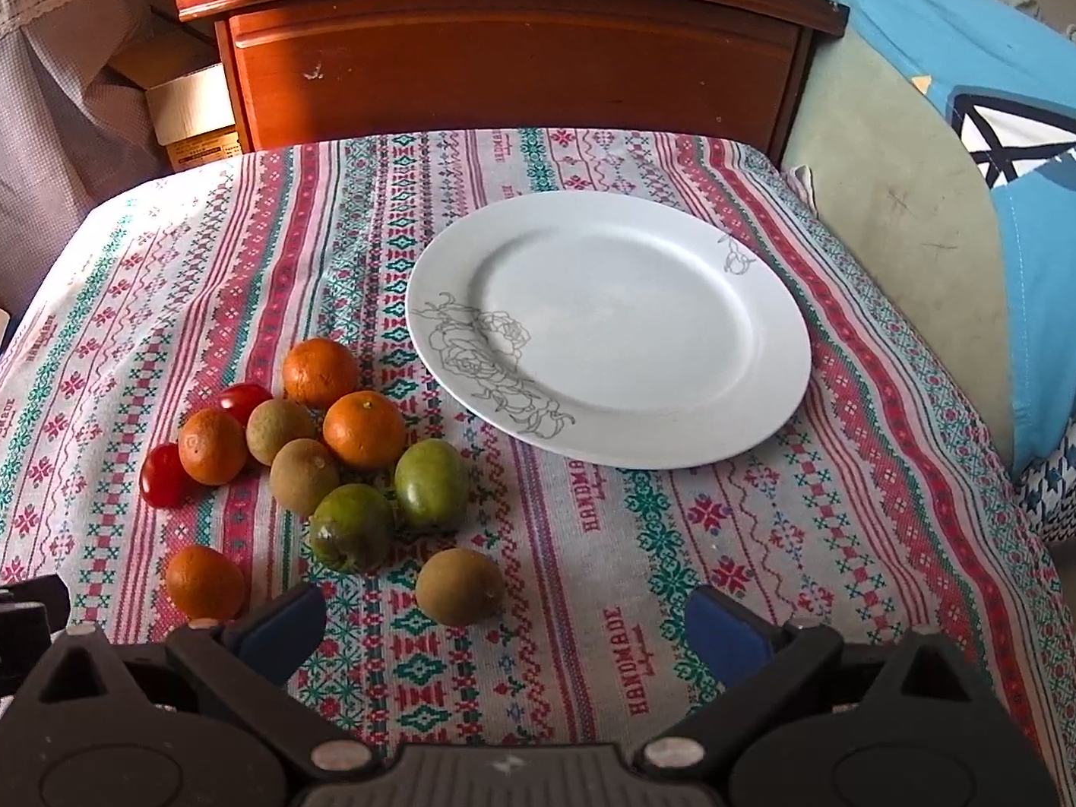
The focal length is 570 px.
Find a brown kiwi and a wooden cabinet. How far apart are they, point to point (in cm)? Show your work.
Brown kiwi: at (458, 586), depth ~ 17.1 cm
Wooden cabinet: at (514, 68), depth ~ 33.6 cm
Gap across the image ~ 31.8 cm
Depth gap = 33.6 - 17.1 = 16.5 cm
Distance = sqrt(gap across the image**2 + depth gap**2) = sqrt(31.8**2 + 16.5**2) = 35.8 cm
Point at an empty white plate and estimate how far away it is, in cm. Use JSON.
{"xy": [742, 417], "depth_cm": 22.7}
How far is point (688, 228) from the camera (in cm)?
30.5
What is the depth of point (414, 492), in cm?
19.2
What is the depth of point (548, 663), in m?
0.177
